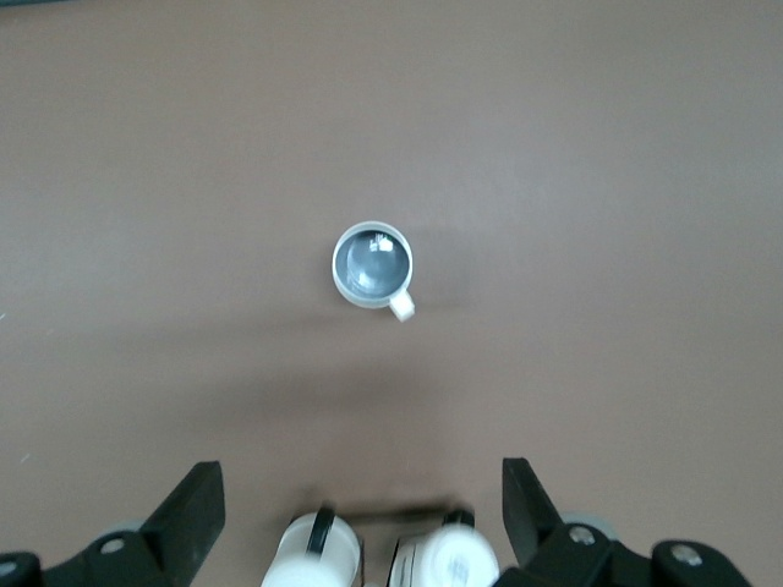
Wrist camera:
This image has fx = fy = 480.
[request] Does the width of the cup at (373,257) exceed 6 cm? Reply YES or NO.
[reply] YES
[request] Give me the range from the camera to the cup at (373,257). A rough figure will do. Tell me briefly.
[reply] The cup at (373,257) is at a depth of 56 cm.
